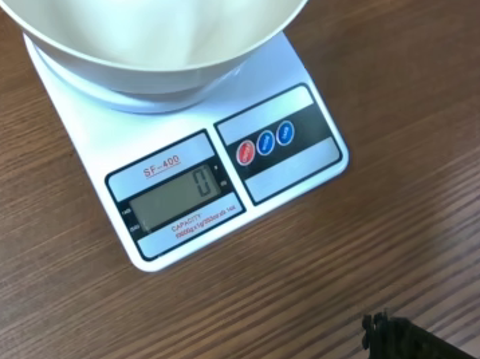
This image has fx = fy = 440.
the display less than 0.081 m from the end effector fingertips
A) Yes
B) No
B
